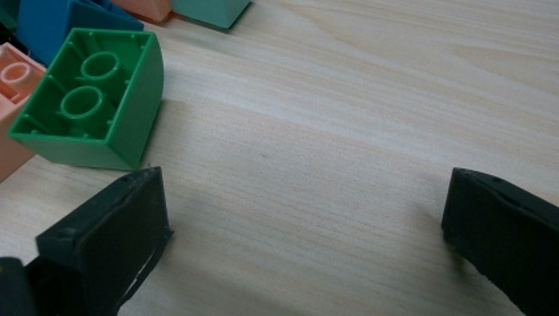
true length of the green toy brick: 5.2 cm
